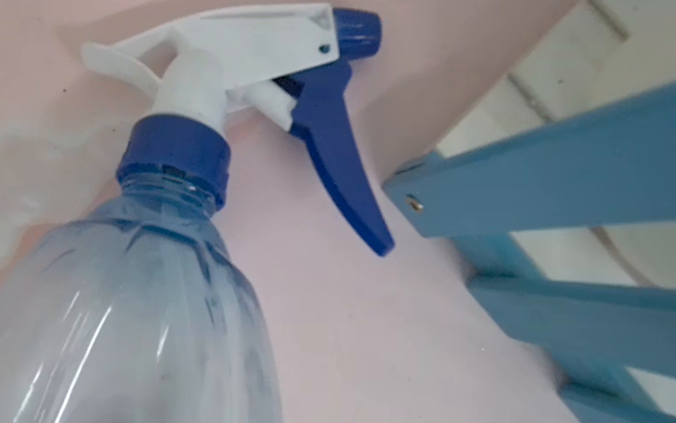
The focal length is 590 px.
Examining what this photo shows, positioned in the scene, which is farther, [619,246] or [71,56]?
[619,246]

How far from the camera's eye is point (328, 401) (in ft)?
0.627

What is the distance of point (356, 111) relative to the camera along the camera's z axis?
0.651 feet

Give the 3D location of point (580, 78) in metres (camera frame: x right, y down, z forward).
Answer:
(0.066, -0.037, 0.197)

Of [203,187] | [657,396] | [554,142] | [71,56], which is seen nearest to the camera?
[554,142]

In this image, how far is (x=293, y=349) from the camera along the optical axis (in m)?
0.189

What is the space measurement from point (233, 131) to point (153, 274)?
0.079 metres

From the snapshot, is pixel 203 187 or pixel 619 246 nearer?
pixel 203 187

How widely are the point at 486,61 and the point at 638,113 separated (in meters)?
0.114

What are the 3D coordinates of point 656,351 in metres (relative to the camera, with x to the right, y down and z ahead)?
(0.063, 0.027, 0.149)

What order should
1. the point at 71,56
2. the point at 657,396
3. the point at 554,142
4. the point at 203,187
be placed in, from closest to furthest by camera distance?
the point at 554,142 → the point at 203,187 → the point at 71,56 → the point at 657,396

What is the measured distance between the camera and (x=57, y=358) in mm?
101

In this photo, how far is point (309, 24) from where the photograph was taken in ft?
0.593

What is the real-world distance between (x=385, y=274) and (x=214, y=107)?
7.5 cm

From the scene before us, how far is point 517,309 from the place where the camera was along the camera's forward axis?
0.614 feet

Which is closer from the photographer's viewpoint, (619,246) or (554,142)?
(554,142)

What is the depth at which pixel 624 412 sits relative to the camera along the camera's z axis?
0.614 ft

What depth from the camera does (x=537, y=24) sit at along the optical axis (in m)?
0.216

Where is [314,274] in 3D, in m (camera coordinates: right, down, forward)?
(-0.009, 0.019, 0.192)

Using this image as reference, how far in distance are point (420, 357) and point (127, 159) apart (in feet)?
0.359

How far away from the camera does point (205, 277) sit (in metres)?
0.127

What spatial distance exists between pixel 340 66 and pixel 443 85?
1.59 inches

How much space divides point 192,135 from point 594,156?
0.089 metres
